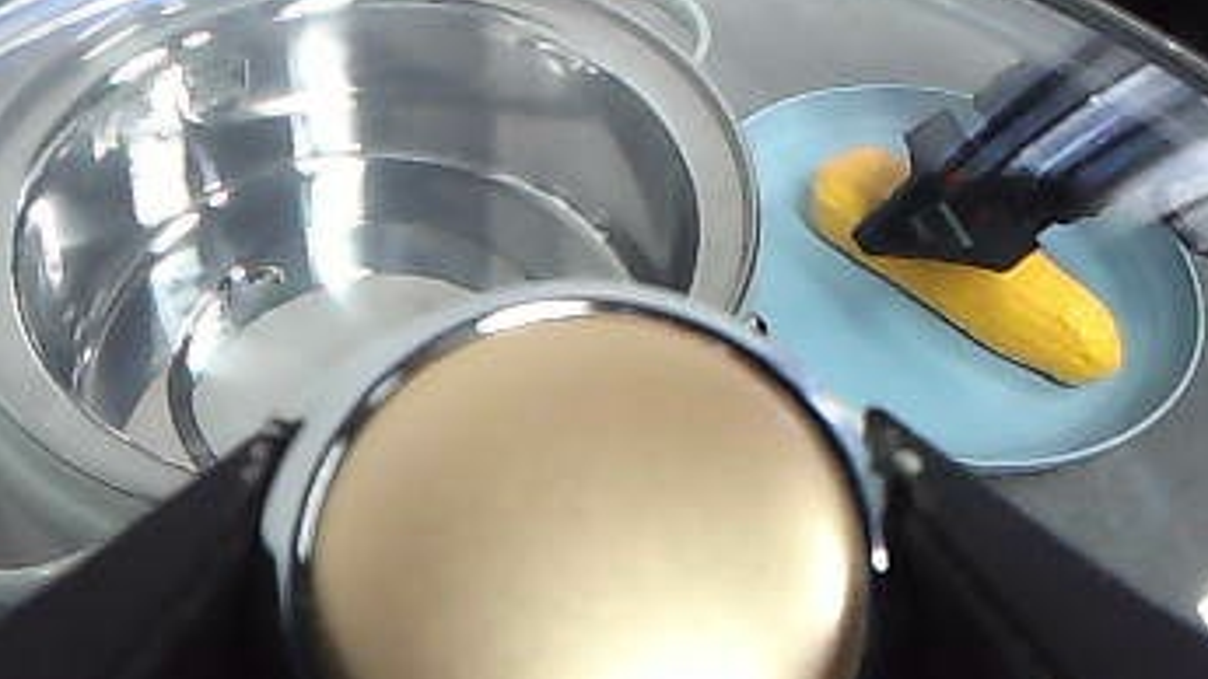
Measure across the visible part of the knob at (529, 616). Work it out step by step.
Real span ≈ 3.9 cm
Endpoints: (290, 675), (882, 530)
Span in the image = √((882 − 290)² + (675 − 530)²) = 609 px
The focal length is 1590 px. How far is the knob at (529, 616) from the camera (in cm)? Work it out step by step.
Depth = focal length × real span / span in the image = 1590 × 3.9 / 609 = 10.2 cm
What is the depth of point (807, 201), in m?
0.64
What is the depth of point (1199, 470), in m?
0.57
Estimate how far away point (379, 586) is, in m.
0.10
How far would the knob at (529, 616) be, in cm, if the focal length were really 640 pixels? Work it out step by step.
Depth = focal length × real span / span in the image = 640 × 3.9 / 609 = 4.1 cm
